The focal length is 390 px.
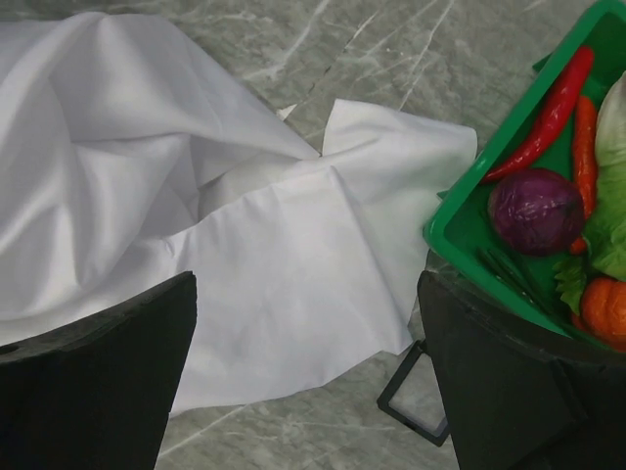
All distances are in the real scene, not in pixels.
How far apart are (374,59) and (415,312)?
233 millimetres

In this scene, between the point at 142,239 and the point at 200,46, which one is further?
the point at 200,46

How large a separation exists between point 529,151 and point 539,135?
1.6cm

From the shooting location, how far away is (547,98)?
0.335 metres

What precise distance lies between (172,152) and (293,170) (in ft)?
0.327

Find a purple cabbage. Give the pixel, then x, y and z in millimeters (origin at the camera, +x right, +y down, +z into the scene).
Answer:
(535, 211), at (169, -17, 300)

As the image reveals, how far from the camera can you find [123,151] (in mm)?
238

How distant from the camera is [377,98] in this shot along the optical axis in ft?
1.139

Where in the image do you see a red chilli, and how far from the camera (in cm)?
(547, 108), 33.2 cm

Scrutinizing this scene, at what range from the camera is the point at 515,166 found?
0.337 metres

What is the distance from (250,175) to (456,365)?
0.257 metres

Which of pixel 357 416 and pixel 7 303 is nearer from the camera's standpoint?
pixel 7 303

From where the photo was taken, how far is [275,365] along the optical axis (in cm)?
32.2

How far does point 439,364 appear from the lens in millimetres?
126

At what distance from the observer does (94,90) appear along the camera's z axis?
0.735 feet

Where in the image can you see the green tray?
(461, 211)

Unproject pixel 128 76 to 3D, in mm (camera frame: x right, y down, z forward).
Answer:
(-119, -96, 235)

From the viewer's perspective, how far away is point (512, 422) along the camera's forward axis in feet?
0.255

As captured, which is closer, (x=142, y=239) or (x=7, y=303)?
(x=7, y=303)

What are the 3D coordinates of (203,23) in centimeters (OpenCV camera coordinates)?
(-10.3, -18.4, 33.4)
